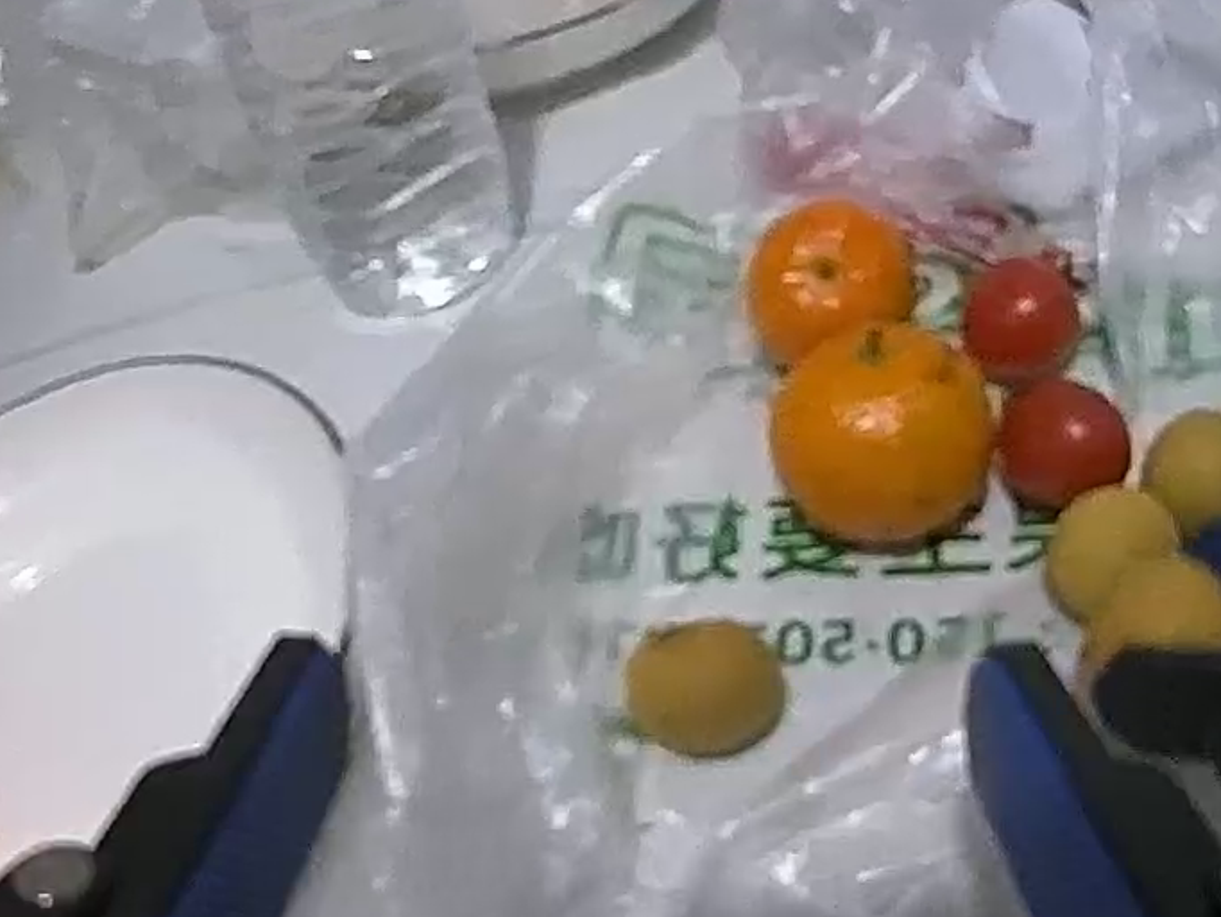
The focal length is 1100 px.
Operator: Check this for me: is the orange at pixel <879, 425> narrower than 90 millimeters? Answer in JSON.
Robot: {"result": true}
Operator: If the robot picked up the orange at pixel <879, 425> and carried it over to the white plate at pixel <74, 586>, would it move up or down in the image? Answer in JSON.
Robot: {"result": "down"}
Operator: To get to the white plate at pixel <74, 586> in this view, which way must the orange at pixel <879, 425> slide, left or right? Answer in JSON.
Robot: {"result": "left"}
